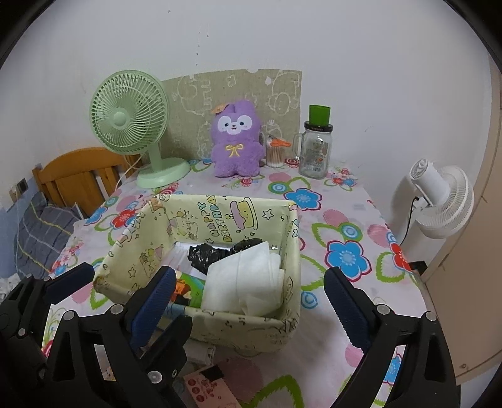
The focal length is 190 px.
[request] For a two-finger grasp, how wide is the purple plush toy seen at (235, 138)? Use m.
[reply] about 0.123 m
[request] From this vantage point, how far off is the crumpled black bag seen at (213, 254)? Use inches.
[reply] about 9.5 in
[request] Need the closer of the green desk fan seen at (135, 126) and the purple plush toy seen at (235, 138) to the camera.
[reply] the green desk fan
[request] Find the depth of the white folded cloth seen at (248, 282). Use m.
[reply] about 0.161 m
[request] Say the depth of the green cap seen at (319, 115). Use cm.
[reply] about 38.1 cm
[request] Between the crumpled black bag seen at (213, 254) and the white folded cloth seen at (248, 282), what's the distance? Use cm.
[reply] about 9.2 cm
